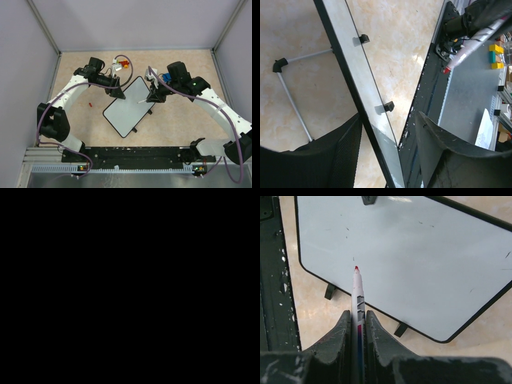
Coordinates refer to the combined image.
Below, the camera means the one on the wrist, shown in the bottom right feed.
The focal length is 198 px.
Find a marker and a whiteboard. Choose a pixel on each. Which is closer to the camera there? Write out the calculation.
Marker: at (358, 291), depth ≈ 15.4 cm
Whiteboard: at (427, 259), depth ≈ 24.0 cm
Comparison: 15.4 < 24.0
Closer: marker
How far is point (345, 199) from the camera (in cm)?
24.5
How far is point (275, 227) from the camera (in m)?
0.425
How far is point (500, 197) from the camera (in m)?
0.368
